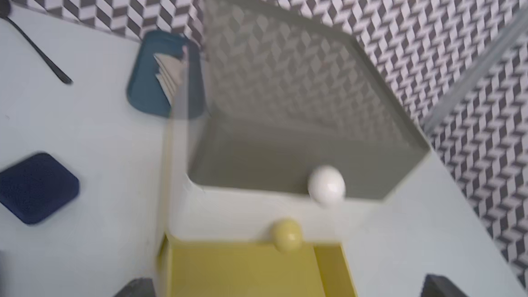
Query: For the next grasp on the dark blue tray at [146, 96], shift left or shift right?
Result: Left.
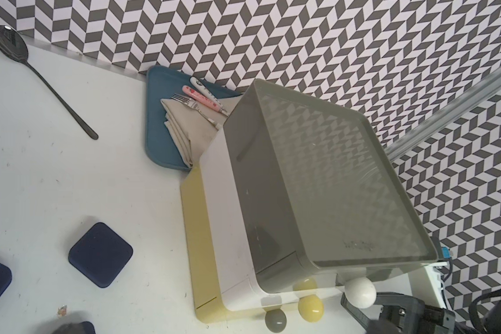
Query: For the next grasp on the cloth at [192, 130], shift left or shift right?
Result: Left.
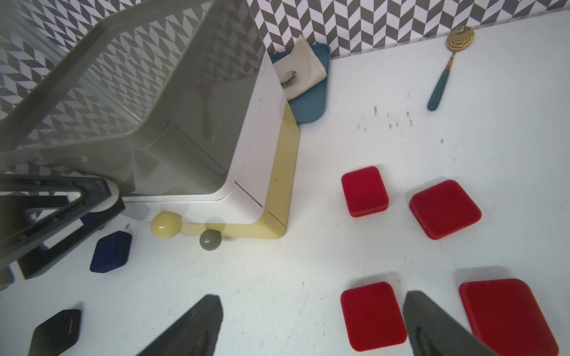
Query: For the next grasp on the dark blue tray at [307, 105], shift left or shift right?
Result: Right.
